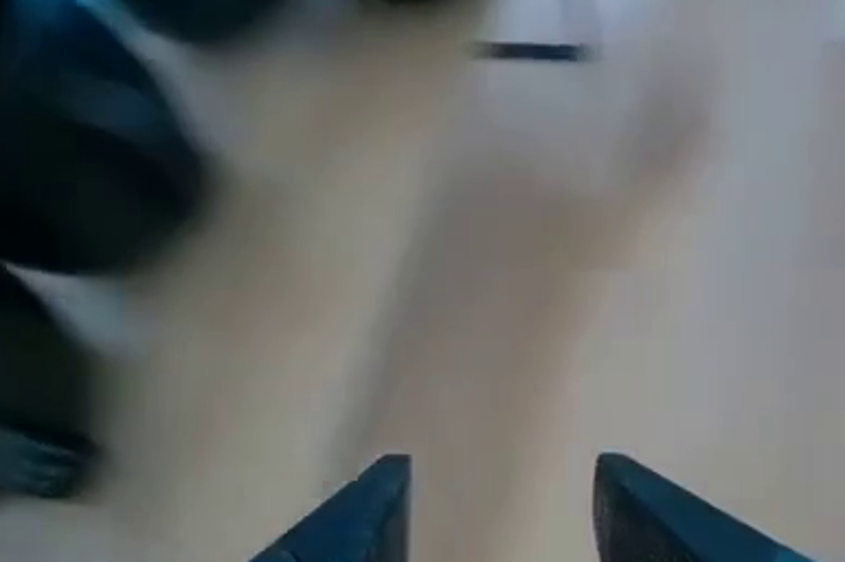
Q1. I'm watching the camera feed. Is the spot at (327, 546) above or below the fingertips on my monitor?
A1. below

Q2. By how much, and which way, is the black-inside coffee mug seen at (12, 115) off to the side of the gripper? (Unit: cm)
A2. left by 15.1 cm

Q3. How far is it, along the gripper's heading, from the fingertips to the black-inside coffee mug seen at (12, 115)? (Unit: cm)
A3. around 15.0 cm

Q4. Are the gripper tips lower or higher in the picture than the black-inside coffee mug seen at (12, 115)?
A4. lower

